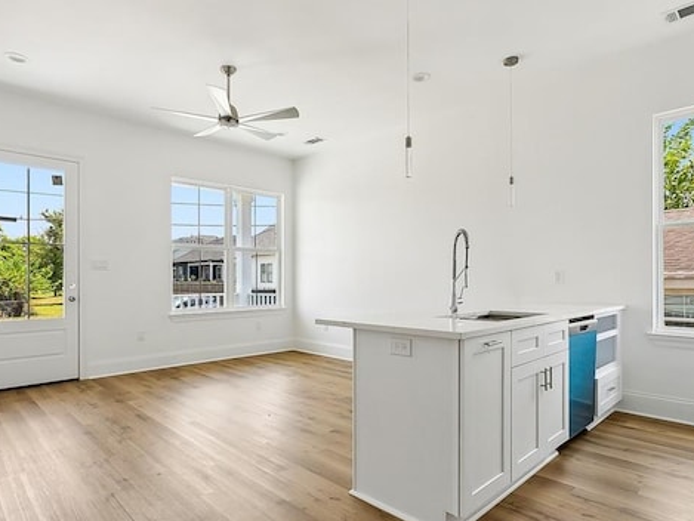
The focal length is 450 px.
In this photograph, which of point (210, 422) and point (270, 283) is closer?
point (210, 422)

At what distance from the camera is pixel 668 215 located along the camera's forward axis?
3.88m

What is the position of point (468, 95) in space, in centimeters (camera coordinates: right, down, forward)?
(126, -172, 476)

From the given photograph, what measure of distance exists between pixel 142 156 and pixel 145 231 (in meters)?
0.95

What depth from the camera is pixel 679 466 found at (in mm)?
2796

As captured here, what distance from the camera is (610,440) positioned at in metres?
3.26

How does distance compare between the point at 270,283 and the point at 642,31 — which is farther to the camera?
the point at 270,283

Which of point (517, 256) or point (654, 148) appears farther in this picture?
point (517, 256)

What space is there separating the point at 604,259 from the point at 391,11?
2.80 m

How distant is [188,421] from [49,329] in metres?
2.35

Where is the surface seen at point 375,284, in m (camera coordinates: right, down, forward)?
(0.37, 0.34, 6.10)

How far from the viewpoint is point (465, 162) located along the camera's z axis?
202 inches

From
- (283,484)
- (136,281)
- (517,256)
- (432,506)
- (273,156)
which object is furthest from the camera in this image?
(273,156)

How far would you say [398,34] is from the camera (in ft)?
11.6

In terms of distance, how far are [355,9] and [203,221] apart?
154 inches

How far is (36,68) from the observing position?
4021mm

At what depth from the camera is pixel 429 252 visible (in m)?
5.49

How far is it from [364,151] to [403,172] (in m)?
0.74

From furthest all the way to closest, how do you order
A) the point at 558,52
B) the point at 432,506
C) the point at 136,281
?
the point at 136,281 > the point at 558,52 > the point at 432,506

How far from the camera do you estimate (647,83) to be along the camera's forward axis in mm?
3912

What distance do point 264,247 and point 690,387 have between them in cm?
534

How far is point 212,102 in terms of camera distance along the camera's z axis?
485 cm

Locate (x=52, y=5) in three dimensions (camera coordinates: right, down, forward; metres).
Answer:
(-2.03, -1.76, 3.07)
